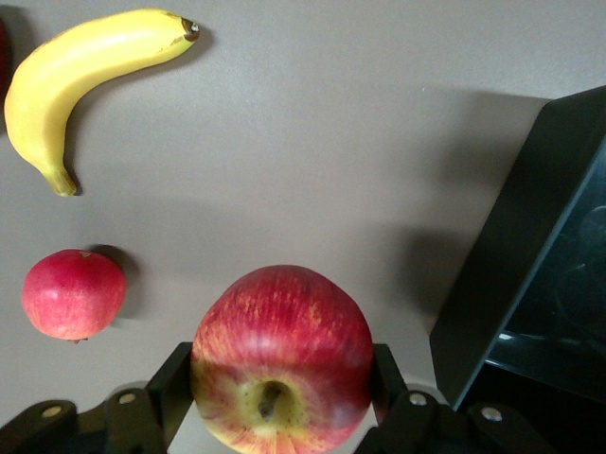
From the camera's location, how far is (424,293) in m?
0.322

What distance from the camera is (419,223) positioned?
11.98 inches

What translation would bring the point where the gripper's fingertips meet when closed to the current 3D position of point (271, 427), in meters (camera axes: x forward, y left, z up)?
(-0.032, 0.002, -0.009)

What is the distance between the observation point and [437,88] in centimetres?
27.2

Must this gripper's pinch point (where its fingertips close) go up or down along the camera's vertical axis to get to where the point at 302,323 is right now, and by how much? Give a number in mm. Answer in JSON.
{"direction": "up", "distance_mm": 30}

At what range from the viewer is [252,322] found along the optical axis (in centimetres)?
12.7

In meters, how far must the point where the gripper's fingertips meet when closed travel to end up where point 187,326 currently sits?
0.231

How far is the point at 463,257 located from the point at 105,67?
31.8 centimetres

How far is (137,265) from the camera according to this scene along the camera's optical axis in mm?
352

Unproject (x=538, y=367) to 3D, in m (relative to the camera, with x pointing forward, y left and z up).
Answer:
(0.328, -0.210, -0.123)

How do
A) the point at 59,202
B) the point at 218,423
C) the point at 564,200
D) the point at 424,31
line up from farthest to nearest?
the point at 59,202, the point at 424,31, the point at 564,200, the point at 218,423

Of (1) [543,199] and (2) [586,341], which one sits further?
(2) [586,341]

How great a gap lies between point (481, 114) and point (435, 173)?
0.054 m

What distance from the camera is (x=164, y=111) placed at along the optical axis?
30.5 cm

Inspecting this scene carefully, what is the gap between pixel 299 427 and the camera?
131 mm

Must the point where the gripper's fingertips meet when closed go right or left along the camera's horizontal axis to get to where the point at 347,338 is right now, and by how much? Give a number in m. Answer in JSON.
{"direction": "right", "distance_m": 0.025}

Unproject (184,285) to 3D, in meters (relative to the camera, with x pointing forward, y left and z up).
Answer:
(0.351, 0.117, -0.052)

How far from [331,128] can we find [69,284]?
0.247 metres

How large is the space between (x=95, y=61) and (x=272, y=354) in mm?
261

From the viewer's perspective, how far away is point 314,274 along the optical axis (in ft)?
0.506

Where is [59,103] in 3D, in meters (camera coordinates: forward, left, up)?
(0.286, 0.194, 0.100)

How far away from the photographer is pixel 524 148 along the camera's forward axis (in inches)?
10.74

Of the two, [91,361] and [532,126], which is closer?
[532,126]

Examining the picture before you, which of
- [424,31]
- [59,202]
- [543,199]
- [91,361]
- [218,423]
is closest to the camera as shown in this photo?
[218,423]

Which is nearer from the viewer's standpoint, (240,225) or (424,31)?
(424,31)

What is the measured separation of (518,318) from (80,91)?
40.9cm

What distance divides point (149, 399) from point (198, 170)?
23.3 cm
